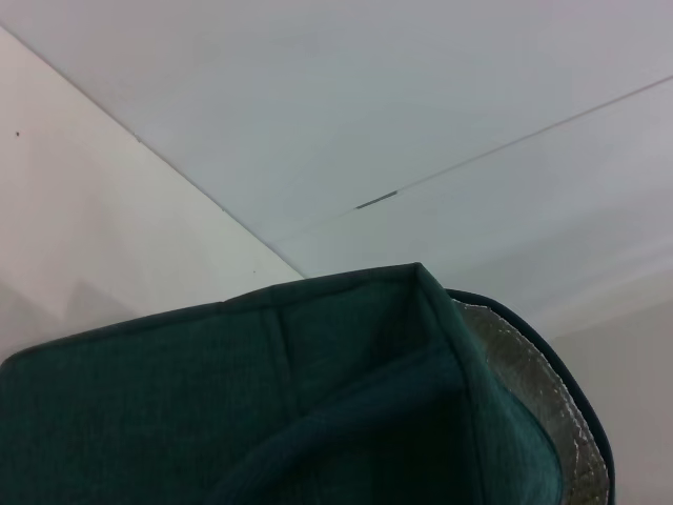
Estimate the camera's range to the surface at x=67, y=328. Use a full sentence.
The distance between the lens and the surface at x=67, y=328 is 289 mm.
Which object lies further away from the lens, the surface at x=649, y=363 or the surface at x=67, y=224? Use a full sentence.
Looking at the surface at x=649, y=363 and the surface at x=67, y=224, the one further back is the surface at x=649, y=363.
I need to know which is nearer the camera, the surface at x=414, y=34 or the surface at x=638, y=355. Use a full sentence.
Checking the surface at x=414, y=34 against the surface at x=638, y=355, the one with less depth is the surface at x=414, y=34.
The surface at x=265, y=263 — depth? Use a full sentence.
Relative to the camera, the surface at x=265, y=263 sits at a depth of 624 mm.
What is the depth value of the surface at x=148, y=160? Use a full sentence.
The surface at x=148, y=160 is at a depth of 447 mm.
